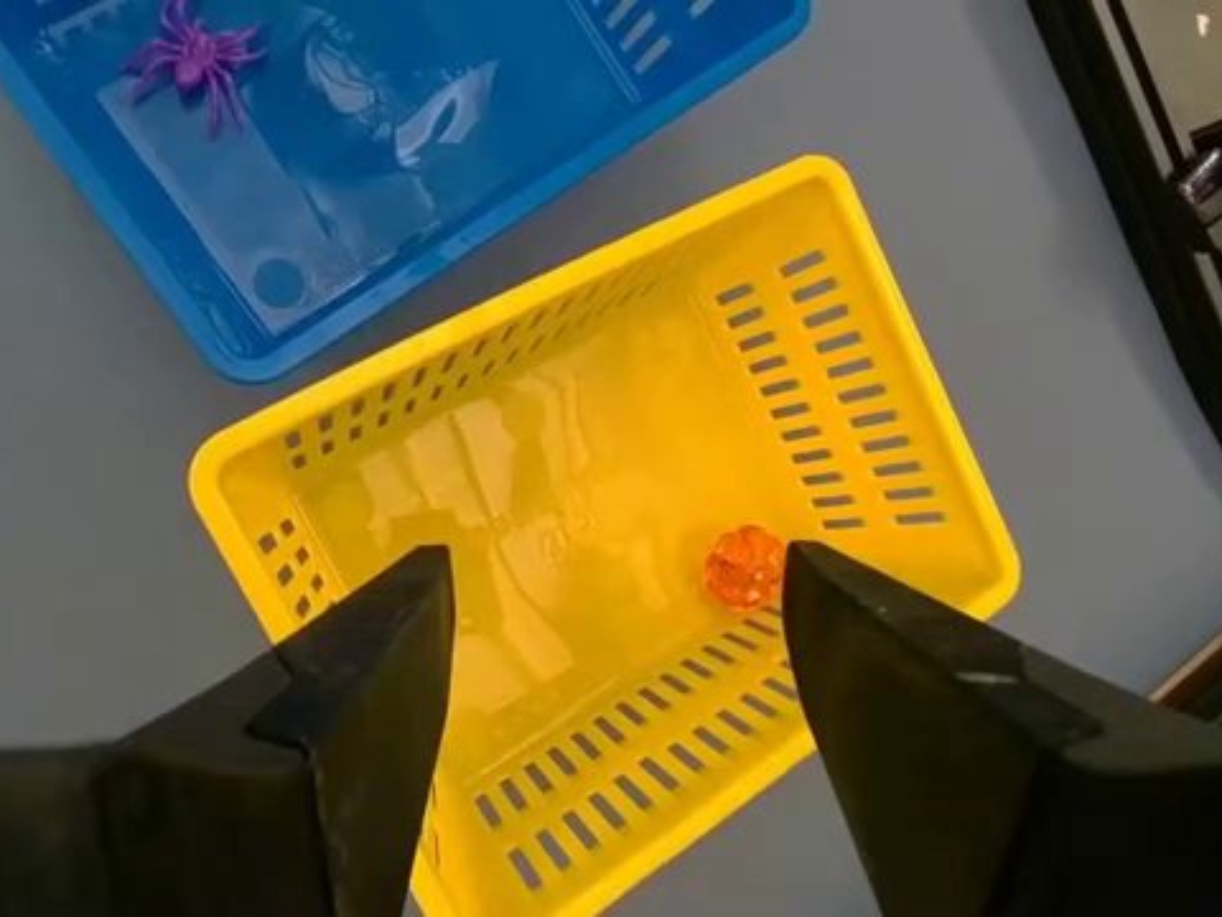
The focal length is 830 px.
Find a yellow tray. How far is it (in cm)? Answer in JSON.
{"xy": [887, 419], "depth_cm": 20.2}
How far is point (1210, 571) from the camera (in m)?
0.287
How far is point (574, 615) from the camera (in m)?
0.219
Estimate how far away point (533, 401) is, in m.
0.219
